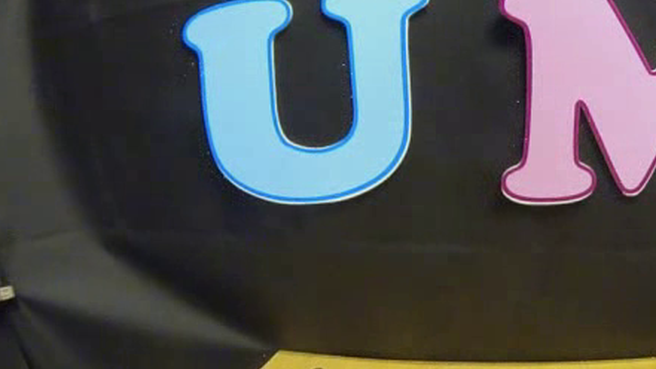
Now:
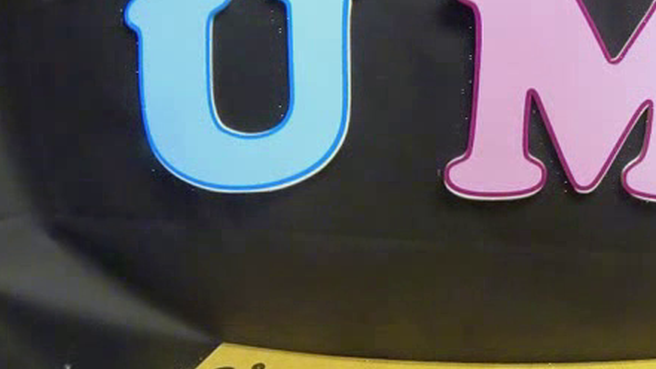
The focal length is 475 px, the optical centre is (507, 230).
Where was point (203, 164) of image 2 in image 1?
[268, 177]
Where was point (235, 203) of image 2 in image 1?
[298, 214]
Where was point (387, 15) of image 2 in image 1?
[439, 33]
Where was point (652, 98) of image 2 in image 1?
out of view
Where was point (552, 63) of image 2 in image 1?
[597, 76]
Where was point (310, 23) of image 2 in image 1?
[369, 42]
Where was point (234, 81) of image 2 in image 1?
[297, 98]
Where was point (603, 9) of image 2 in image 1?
[641, 24]
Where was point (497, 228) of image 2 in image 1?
[551, 231]
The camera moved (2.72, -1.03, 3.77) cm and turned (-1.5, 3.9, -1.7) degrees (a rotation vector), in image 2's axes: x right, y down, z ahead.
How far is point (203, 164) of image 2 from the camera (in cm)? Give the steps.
Match in image 1: (268, 177)
Lens distortion: too large to triangulate
Depth by eye: about 48.5 cm
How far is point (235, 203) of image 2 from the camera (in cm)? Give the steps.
Match in image 1: (298, 214)
Lens distortion: too large to triangulate
Depth by eye: about 51.7 cm
